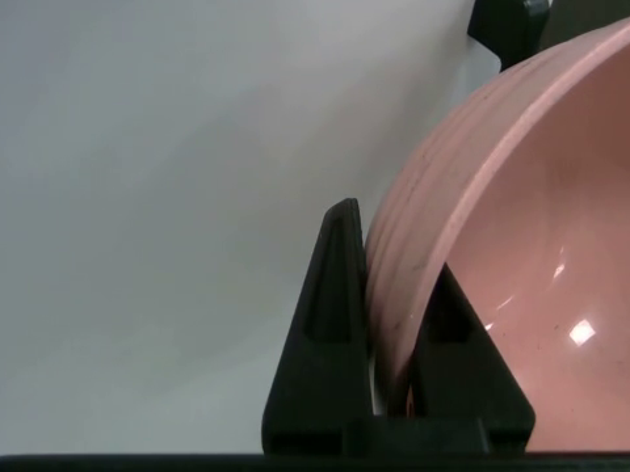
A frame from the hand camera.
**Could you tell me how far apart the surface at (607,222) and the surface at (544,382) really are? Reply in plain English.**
6.7 cm or so.

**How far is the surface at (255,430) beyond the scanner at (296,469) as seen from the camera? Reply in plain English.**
I don't see any scanner in this image.

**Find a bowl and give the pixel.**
(579,262)

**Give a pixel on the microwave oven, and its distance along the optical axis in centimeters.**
I don't see the microwave oven anywhere in the frame.

